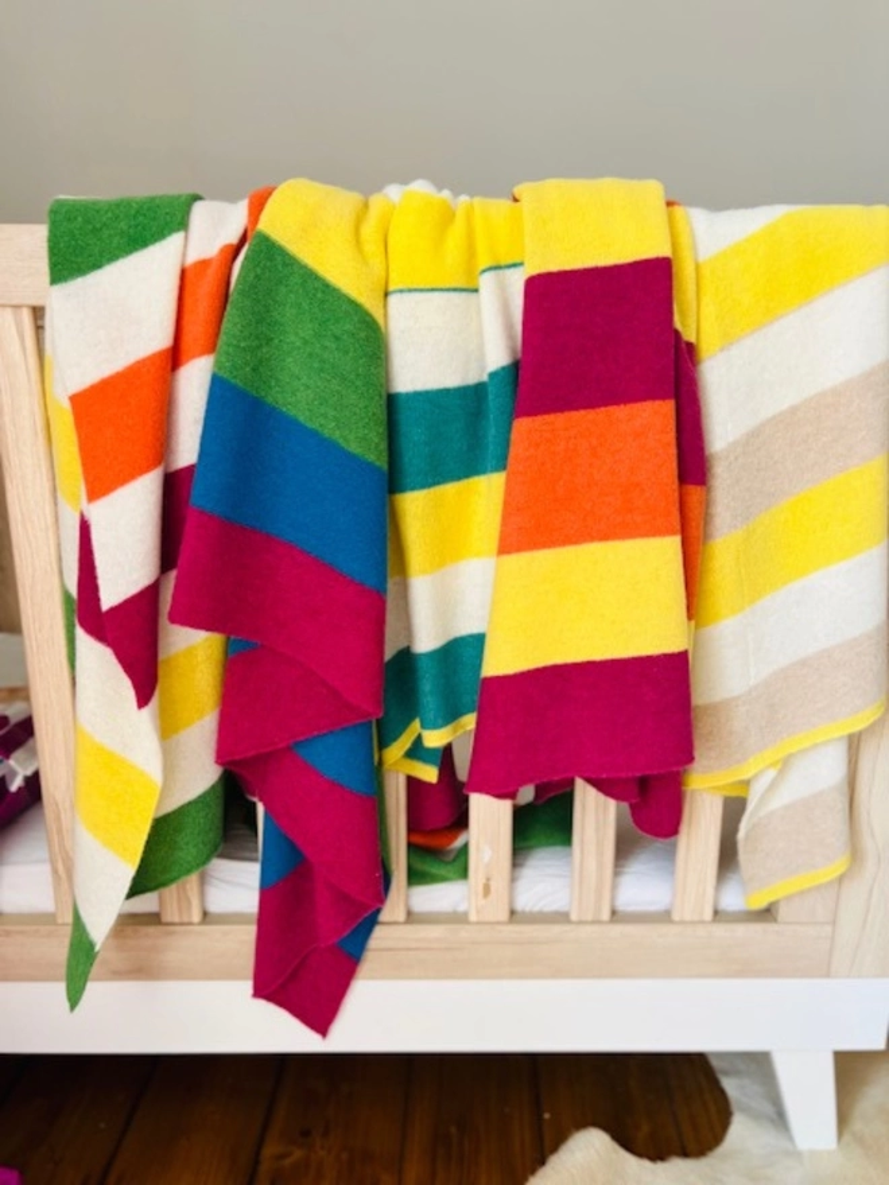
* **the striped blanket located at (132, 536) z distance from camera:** 105 centimetres
